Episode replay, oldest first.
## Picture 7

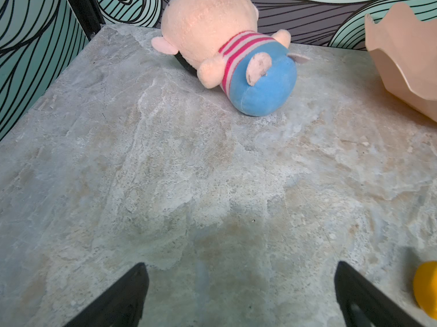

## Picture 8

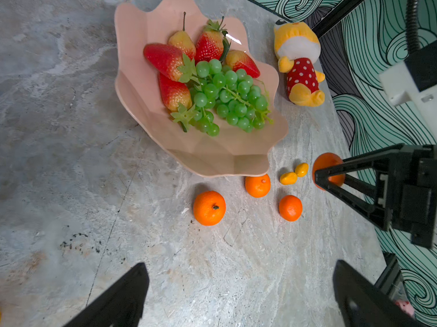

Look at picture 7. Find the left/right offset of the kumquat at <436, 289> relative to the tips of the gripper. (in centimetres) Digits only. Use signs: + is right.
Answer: +13.6
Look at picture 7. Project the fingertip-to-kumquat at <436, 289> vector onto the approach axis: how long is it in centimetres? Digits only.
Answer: 1.9
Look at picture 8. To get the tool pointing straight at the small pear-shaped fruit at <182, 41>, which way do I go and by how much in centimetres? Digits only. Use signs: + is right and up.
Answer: -7.5, +10.3
